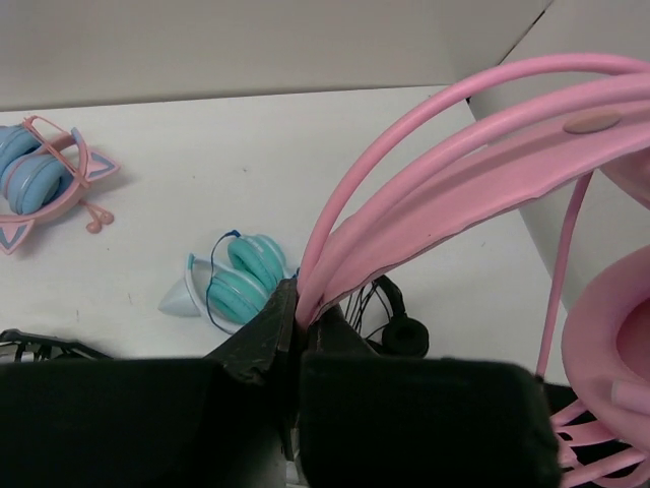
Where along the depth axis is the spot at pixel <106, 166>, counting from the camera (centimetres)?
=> about 53.8 centimetres
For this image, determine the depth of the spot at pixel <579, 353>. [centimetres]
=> about 17.9 centimetres
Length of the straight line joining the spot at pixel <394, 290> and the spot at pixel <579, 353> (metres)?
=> about 0.460 metres
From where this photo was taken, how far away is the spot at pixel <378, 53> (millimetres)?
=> about 714 millimetres
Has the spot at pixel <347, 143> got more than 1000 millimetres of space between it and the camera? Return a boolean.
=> false
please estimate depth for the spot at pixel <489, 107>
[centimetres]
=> about 89.0 centimetres
